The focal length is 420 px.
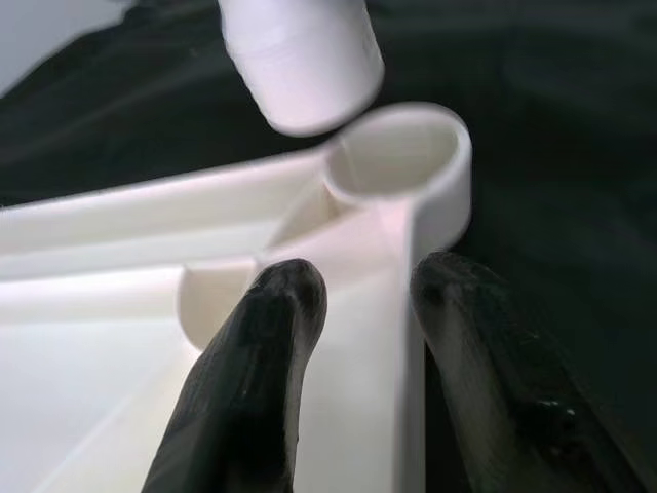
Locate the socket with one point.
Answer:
[399,155]

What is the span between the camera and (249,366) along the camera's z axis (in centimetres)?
6.1

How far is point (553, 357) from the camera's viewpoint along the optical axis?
60 mm

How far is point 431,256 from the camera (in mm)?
98

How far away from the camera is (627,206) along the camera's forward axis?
0.481 feet

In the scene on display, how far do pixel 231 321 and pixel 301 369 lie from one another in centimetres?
1.5

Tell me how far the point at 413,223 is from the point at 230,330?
8.5 centimetres

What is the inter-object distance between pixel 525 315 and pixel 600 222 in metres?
0.104

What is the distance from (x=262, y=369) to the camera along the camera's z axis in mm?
61

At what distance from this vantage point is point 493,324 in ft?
0.217

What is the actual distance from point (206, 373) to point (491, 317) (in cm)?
4.5

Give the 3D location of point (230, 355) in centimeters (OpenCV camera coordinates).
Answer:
(-1.5, 1.7, 6.3)

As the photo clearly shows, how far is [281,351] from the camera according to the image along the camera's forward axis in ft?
0.213

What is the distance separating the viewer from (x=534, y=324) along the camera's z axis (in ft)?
0.215

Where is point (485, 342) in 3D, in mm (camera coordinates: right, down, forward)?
(24, 15, 65)
